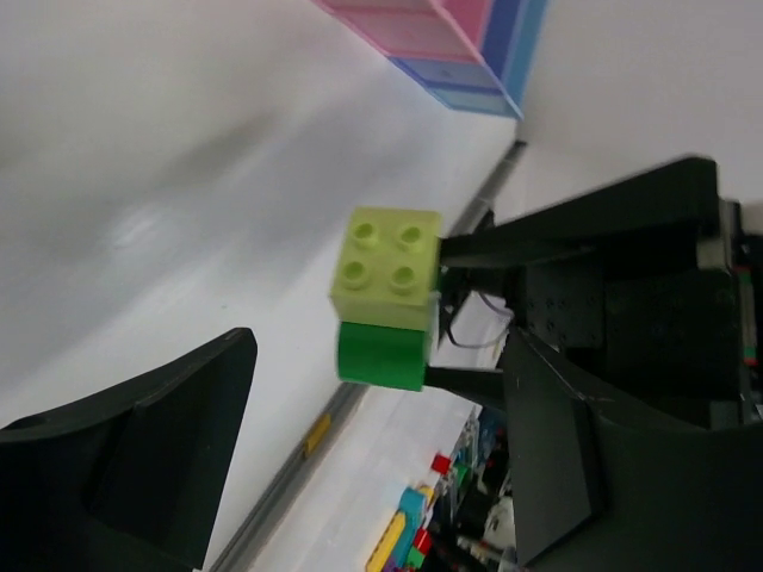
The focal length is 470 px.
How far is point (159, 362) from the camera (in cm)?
24.1
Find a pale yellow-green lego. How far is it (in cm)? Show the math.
Pixel: (385, 279)
Edge pixels: (379, 326), (392, 208)
Apparent size = √((392 − 379)² + (326 − 208)²) = 119 px
True size ≈ 4.1 cm
Depth = focal length × true size / apparent size = 470 × 4.1 / 119 = 16.2 cm
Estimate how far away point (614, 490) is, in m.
0.07
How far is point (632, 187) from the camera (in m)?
0.16
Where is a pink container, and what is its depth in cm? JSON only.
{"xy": [403, 29], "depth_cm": 28.4}
